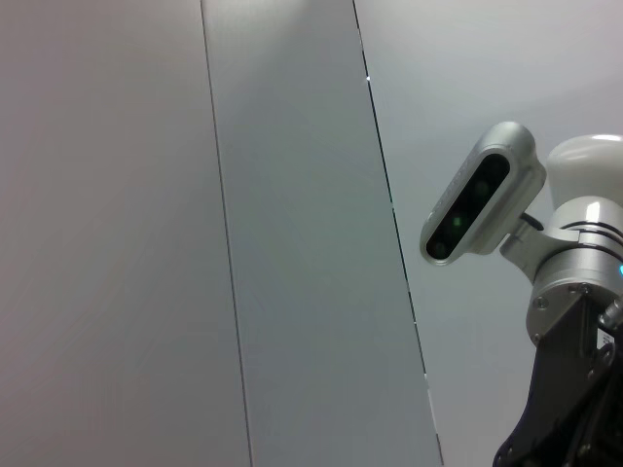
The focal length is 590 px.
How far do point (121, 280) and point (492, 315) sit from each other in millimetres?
518

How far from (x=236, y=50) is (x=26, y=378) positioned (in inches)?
16.94

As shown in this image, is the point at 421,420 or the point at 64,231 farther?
the point at 421,420

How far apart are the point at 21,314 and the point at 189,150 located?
0.236 metres

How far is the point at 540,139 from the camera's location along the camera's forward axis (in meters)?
0.780

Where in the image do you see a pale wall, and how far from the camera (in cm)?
(196, 234), 56.5 cm

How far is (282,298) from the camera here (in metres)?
0.654

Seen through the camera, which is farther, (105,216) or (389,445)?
(389,445)

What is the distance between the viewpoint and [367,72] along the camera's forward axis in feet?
3.117

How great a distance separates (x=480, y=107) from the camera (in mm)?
833

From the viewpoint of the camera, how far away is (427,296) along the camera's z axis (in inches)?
33.91

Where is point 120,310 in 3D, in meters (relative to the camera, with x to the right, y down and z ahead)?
(-0.148, 0.060, 0.477)

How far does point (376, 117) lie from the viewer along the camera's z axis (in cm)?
93.4

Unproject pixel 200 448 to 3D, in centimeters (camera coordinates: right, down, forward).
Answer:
(-9.1, 18.4, 51.6)

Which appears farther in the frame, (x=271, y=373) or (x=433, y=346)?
(x=433, y=346)

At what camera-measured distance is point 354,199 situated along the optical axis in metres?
0.833

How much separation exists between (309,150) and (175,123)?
0.229 m

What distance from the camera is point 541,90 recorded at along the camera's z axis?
2.577ft
